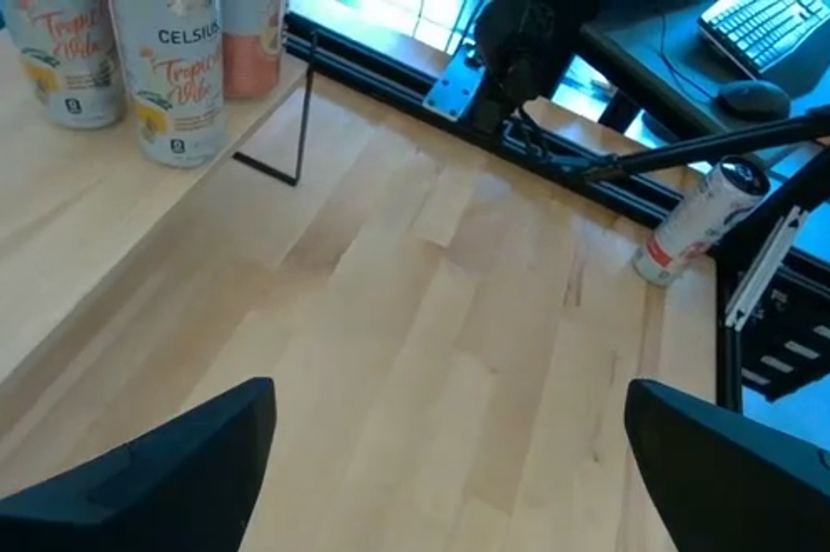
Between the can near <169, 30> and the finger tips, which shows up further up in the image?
the can near <169, 30>
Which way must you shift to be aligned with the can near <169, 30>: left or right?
left
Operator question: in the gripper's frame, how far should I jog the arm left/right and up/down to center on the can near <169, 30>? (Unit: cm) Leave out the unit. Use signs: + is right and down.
-13.5, -9.6
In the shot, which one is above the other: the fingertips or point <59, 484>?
the fingertips
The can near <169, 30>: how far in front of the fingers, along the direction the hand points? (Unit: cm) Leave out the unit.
22.5
